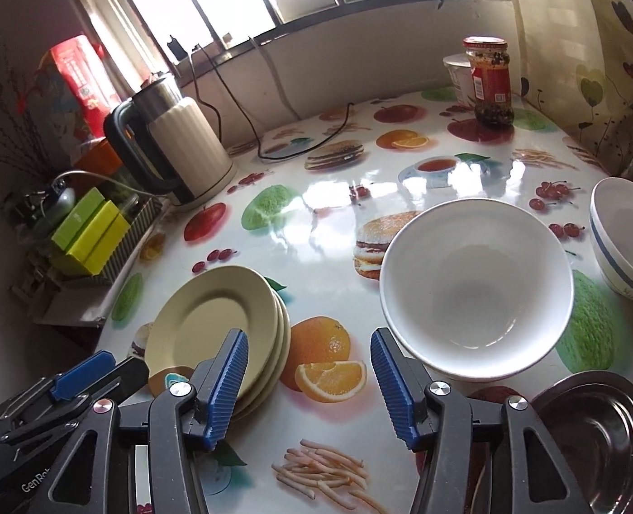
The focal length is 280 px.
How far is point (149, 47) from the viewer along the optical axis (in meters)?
0.49

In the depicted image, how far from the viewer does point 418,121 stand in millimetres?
394

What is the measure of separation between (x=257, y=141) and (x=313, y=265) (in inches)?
16.91

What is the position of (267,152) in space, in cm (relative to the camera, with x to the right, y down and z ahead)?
(-9.4, -20.3, 50.8)

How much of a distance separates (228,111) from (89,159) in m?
0.35

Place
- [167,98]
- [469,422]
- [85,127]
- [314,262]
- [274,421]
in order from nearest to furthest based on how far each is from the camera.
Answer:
[469,422], [274,421], [314,262], [167,98], [85,127]

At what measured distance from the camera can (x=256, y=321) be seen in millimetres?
216

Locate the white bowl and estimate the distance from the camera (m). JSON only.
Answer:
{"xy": [478, 290], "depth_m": 0.155}

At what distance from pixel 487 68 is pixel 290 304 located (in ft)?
1.27

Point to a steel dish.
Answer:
(602, 448)

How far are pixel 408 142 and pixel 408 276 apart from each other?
280mm

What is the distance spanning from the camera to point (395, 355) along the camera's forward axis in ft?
0.31

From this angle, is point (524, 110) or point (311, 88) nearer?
point (524, 110)

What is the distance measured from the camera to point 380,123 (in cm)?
43.1

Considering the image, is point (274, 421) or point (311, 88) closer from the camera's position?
point (274, 421)

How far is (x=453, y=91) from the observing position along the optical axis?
44.3 cm

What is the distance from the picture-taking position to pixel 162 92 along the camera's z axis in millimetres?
345

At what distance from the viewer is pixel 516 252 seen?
13.8 centimetres

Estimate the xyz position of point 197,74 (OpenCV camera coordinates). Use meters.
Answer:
(-0.271, -0.427, 0.502)
